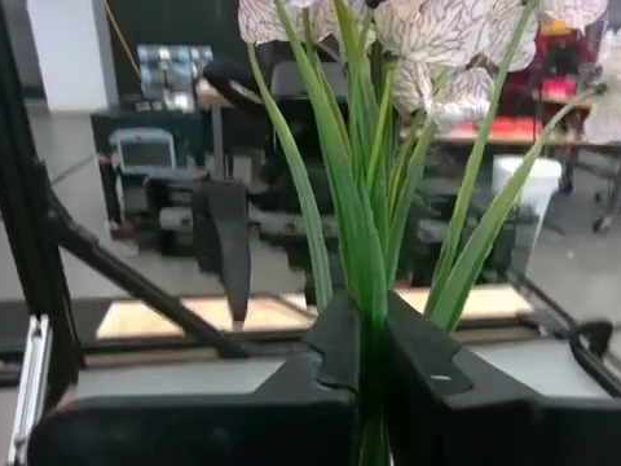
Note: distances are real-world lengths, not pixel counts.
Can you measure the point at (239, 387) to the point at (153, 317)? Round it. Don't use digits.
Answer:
Twenty-two centimetres.
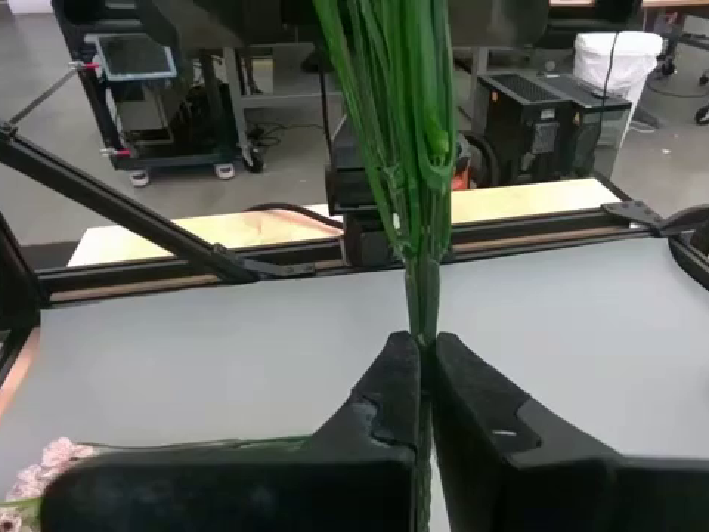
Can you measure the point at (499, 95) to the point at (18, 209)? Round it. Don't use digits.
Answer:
Two hundred thirty-eight centimetres.
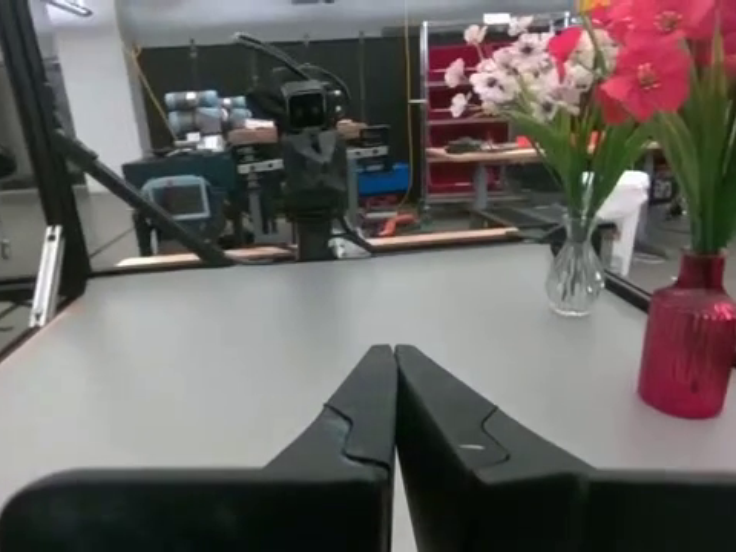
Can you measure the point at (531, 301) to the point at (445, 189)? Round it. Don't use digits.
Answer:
Three hundred forty-eight centimetres.
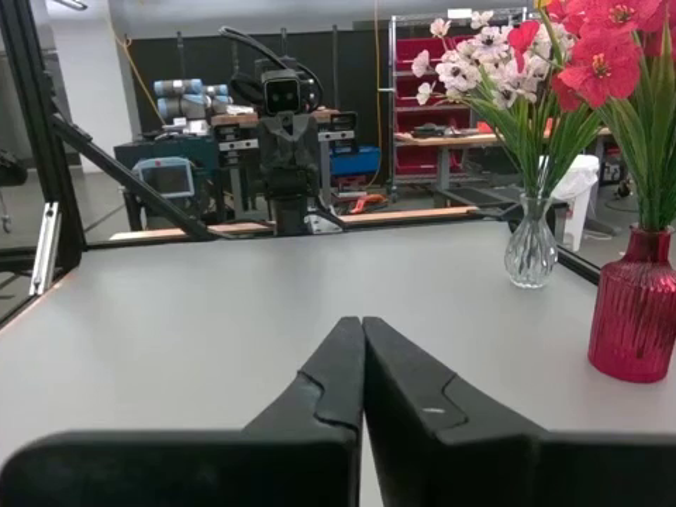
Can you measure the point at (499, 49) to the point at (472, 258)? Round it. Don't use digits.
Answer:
Thirty centimetres.
